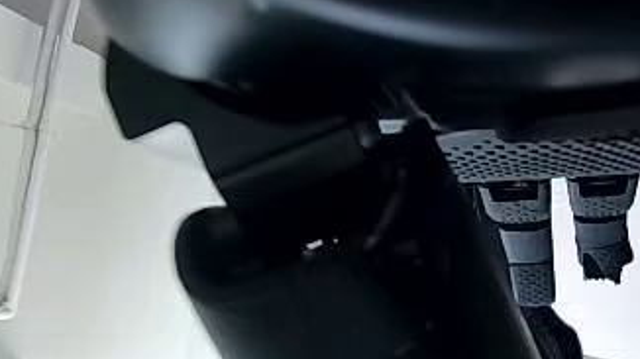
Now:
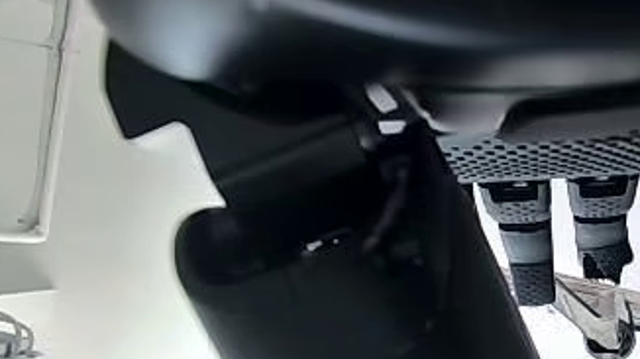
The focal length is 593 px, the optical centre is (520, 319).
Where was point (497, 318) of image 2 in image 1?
on the gripper
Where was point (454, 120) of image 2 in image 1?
on the gripper
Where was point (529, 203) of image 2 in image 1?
on the gripper
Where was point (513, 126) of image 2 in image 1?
on the gripper
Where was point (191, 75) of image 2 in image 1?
on the gripper
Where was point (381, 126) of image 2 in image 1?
on the gripper
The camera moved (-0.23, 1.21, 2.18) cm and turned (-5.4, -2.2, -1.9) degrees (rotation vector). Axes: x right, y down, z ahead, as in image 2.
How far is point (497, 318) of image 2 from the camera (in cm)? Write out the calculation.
In image 1: it moves with the camera, so can't triangulate
Depth by eye ≈ 6.7 cm
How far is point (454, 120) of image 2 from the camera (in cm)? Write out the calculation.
In image 1: it moves with the camera, so can't triangulate
Depth by eye ≈ 6.1 cm
